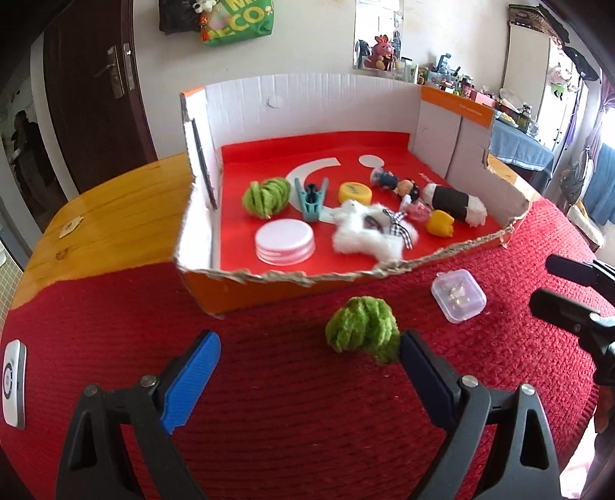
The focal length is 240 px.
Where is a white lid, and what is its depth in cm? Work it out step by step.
Location: (285, 240)
Endpoints: (255, 245), (314, 239)
Size in pixels = √((314 - 255)² + (245 - 239)²) = 59 px
True size ≈ 3.4 cm
Distance from the camera = focal length × true size / size in pixels = 240 × 3.4 / 59 = 13.8 cm
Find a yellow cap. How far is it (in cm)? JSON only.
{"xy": [356, 192], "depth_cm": 17.2}
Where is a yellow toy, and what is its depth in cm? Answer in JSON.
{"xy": [441, 223], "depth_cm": 14.6}
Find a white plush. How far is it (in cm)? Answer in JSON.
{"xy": [369, 233], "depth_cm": 13.4}
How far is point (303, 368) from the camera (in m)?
0.10
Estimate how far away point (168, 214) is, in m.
0.19
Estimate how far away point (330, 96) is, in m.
0.20
